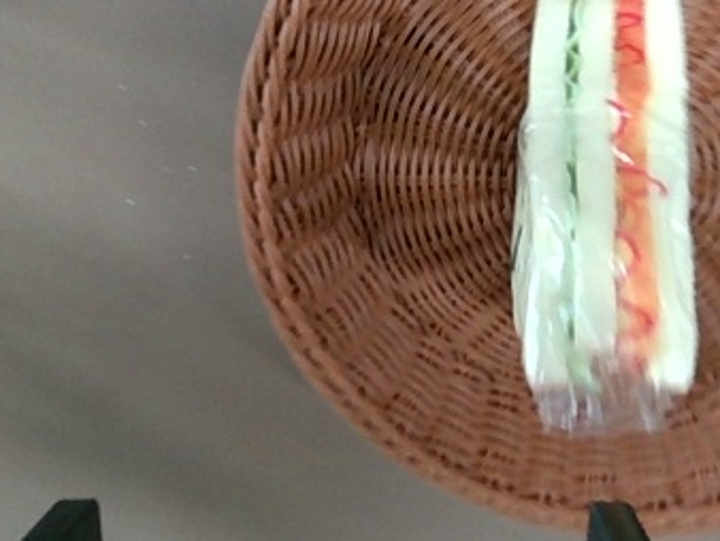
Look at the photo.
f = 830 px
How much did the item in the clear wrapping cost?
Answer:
Can't tell from the photo.
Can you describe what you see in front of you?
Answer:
A round, reddish-brown woven basket sits on a plain grey surface, partly cut off by the edges of the view. Inside it is a sandwich in clear plastic wrapping, with pale bread and green and orange-red layers. Two dark gripper tips show at the bottom of the view.
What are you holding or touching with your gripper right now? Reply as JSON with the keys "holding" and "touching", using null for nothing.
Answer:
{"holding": null, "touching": null}
Which lies at a shorter distance from the camera: the sandwich at pixel (x=606, y=207) or the reddish-brown wicker basket at pixel (x=365, y=154)?
Answer:
sandwich
